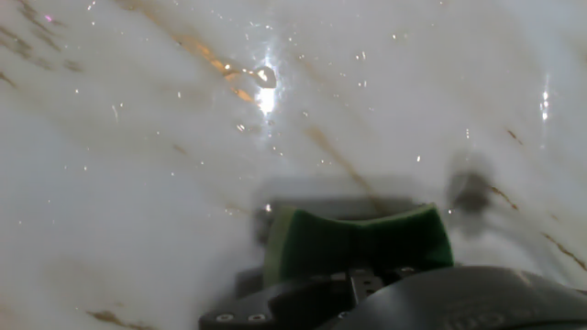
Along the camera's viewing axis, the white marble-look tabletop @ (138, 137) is 9.1 inches out.
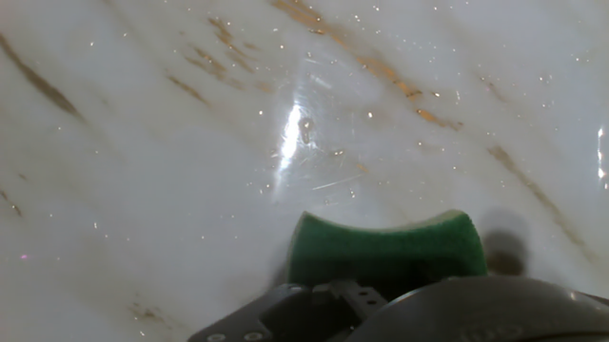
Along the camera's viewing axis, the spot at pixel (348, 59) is 9.6 inches out.
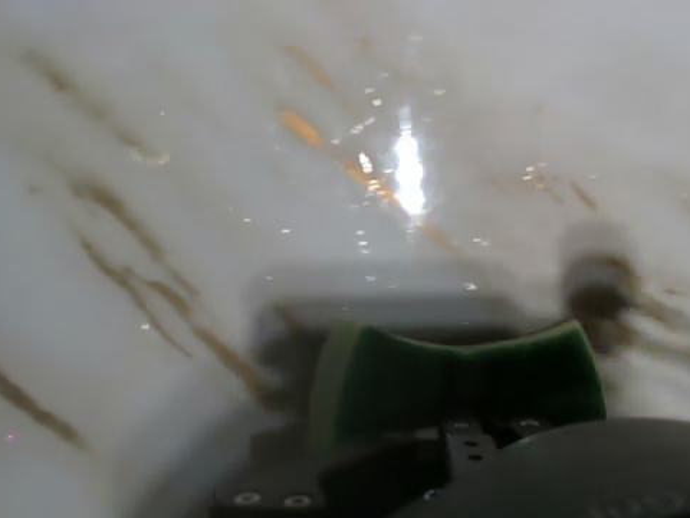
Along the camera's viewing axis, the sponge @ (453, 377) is 7.1 inches out.
